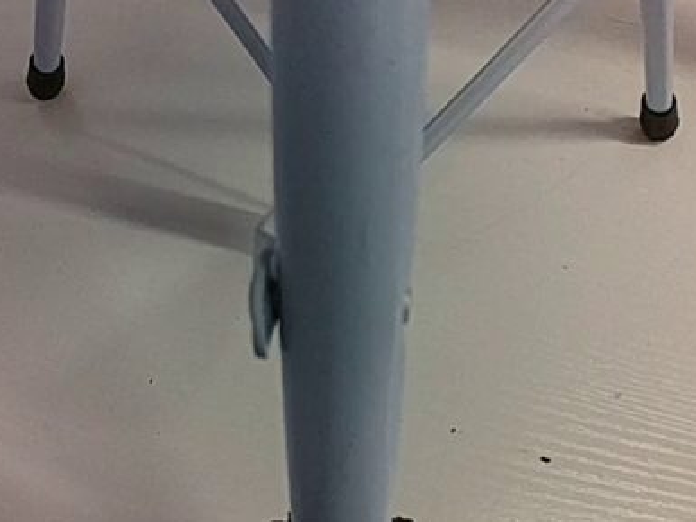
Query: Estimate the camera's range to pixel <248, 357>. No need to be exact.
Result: about 21 centimetres
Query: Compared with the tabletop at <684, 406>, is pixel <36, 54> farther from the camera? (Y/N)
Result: Y
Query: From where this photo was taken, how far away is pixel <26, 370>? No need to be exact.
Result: about 20 centimetres
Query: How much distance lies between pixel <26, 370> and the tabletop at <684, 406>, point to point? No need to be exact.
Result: about 24 centimetres
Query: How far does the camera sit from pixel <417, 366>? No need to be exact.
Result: about 20 centimetres
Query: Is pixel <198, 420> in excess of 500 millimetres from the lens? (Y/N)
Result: N
